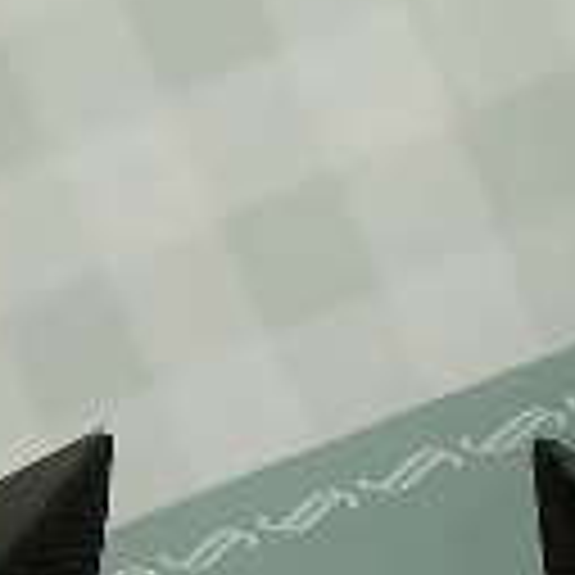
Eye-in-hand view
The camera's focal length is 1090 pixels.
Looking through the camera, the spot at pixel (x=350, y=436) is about 0.341 meters away.
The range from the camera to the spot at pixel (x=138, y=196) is 0.339 meters.
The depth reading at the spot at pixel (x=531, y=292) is 0.328 meters.
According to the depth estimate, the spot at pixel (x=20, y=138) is 0.341 meters from the camera.
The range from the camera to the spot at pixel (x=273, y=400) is 0.342 meters.
